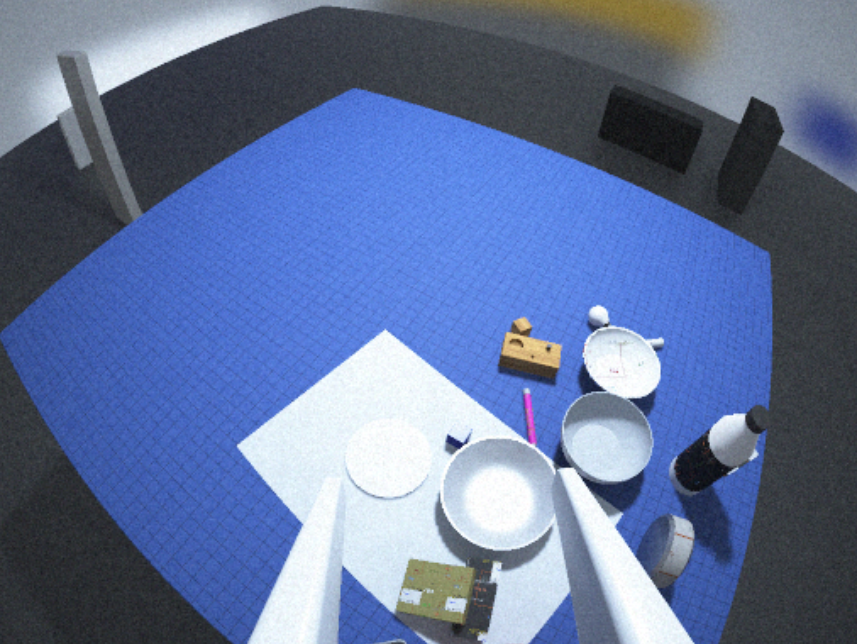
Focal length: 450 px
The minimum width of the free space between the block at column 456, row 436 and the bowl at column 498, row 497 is 0.8 cm.
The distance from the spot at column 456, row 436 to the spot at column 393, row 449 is 7.8 cm.
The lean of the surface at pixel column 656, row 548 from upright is 1 deg.
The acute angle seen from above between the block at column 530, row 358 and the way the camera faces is 79 deg.
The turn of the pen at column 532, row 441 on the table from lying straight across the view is 90 deg.
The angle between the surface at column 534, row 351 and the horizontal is 1 deg.
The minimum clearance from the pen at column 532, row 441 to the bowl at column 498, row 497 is 1.8 cm.
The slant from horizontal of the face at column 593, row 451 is 0 deg.
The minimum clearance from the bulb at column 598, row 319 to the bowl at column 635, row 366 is 1.4 cm.
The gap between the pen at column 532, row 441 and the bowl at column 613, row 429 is 3.3 cm.
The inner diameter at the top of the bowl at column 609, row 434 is 12.0 cm.
